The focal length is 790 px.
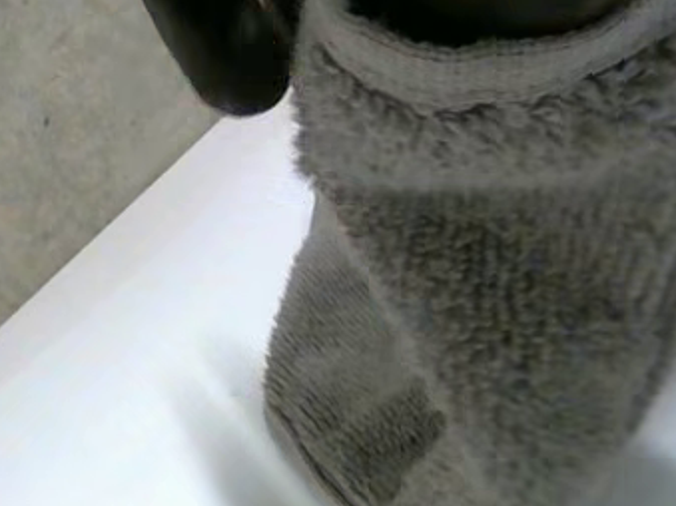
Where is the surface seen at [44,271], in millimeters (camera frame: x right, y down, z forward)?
(-248, 17, 644)

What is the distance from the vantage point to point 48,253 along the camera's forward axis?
2.110 ft

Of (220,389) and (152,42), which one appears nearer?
(220,389)

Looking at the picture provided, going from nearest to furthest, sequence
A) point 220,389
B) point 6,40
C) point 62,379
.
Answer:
point 220,389 < point 62,379 < point 6,40

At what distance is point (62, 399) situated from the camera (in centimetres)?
42.9

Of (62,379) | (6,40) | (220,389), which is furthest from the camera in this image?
(6,40)

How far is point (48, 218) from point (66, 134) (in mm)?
73

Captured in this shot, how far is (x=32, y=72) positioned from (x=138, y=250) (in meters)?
0.19

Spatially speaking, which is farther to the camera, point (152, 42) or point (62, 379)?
point (152, 42)

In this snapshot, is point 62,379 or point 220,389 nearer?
point 220,389

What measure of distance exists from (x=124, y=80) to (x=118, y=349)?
0.29 meters

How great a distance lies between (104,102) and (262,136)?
16.5 centimetres

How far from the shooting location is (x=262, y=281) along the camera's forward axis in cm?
38.2

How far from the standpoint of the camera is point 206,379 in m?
0.35

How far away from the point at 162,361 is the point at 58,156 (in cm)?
31.3

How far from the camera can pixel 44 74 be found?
0.61 m

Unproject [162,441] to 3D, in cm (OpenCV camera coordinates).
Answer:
(-7.4, 7.9, 33.2)

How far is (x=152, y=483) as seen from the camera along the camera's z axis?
0.31 metres

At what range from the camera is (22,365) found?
1.692 feet

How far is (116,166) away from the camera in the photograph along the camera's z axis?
25.69 inches

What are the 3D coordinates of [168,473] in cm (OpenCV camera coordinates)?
(-6.7, 8.7, 31.2)

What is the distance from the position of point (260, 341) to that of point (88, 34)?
1.285 feet

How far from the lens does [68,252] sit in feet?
2.13
